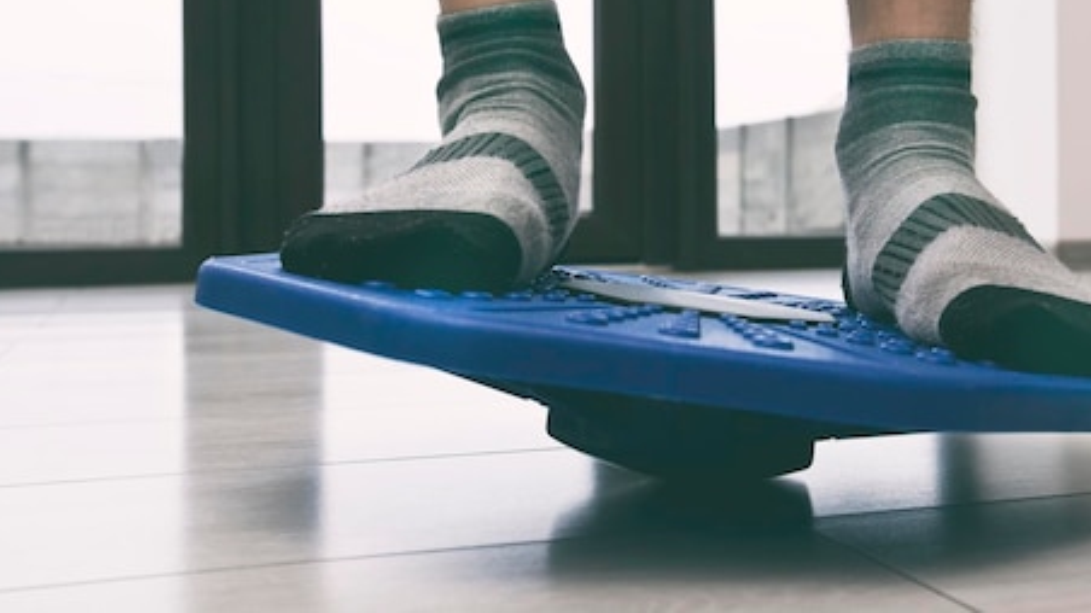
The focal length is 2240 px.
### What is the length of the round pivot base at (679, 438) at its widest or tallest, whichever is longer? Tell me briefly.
11.8 cm end to end.

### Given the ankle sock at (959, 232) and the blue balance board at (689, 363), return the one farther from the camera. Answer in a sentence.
The ankle sock is the more distant one.

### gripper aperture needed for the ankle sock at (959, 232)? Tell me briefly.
Looks like 8.3 cm.

